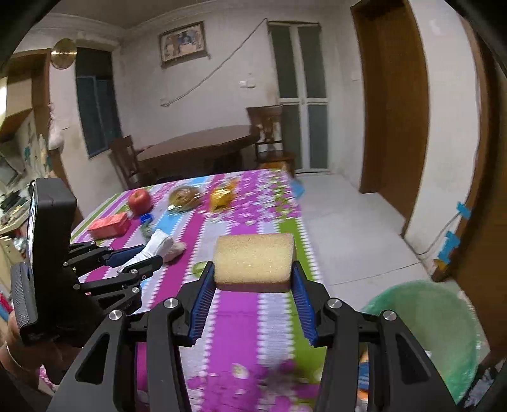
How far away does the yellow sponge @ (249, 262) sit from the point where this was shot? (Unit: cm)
It's about 11 cm away.
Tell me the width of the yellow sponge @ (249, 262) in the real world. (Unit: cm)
Somewhere near 5 cm.
